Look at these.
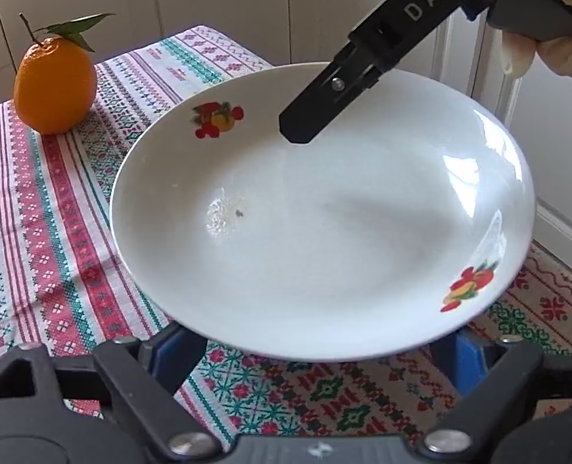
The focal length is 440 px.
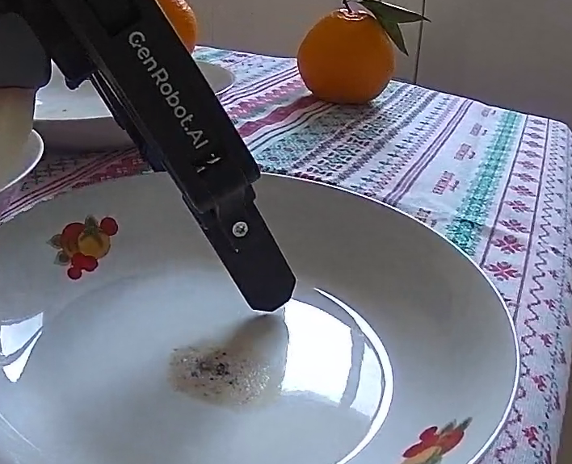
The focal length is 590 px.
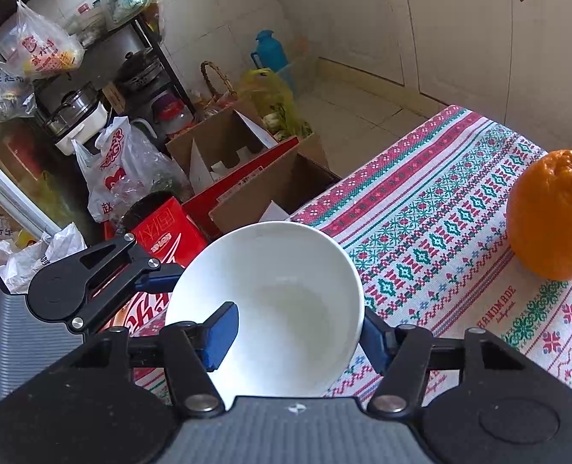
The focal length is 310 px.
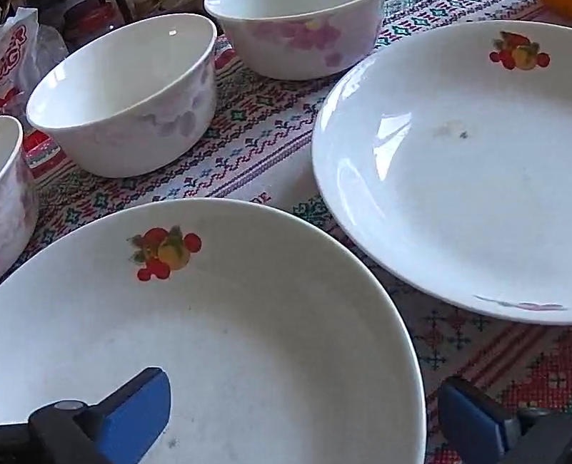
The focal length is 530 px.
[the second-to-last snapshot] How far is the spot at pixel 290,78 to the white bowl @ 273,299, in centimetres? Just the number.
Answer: 138.9
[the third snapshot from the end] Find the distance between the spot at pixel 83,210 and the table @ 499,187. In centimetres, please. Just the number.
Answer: 25.3
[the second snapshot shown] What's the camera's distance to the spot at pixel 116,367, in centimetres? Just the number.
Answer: 17.9
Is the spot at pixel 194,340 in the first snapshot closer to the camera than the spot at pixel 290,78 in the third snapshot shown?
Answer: Yes
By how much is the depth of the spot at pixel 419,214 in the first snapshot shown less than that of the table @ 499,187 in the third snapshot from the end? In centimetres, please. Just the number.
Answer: 17.9
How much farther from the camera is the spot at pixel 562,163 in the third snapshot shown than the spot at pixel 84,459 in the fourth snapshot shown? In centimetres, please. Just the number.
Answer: 5.3
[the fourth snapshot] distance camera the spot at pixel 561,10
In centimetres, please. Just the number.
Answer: 28.6
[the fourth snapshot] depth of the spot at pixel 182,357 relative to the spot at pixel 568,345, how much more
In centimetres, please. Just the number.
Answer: 2.9
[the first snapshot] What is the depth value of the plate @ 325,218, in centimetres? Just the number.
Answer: 18.8
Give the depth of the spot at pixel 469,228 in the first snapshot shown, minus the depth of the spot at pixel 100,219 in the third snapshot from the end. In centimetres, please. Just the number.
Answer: -5.9
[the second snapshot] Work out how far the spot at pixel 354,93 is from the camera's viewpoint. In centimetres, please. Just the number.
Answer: 47.4
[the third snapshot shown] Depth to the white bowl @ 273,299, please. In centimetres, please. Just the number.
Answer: 17.3
